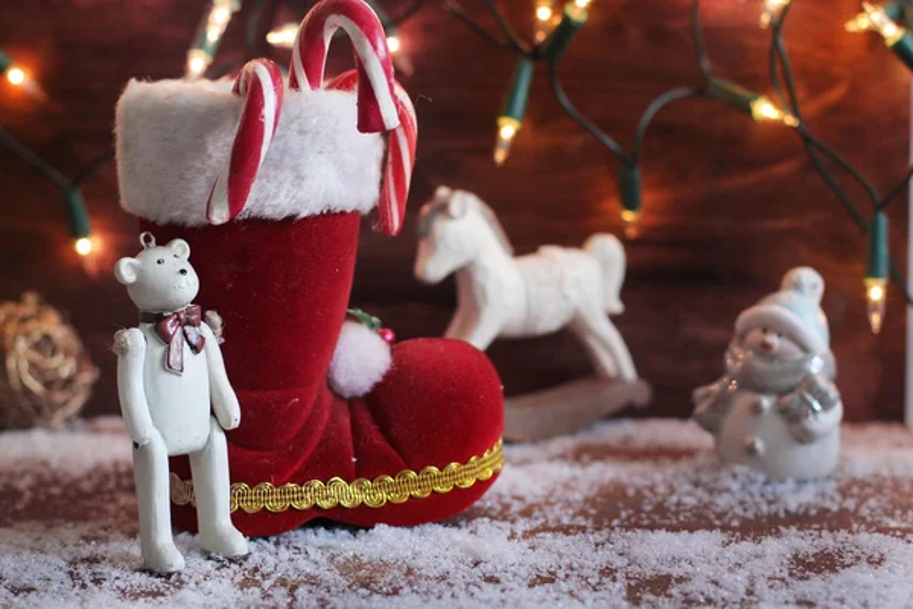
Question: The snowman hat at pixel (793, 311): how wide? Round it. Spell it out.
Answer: Four centimetres.

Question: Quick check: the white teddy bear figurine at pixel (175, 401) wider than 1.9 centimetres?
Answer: Yes.

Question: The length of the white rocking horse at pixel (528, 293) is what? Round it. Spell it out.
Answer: Fourteen centimetres.

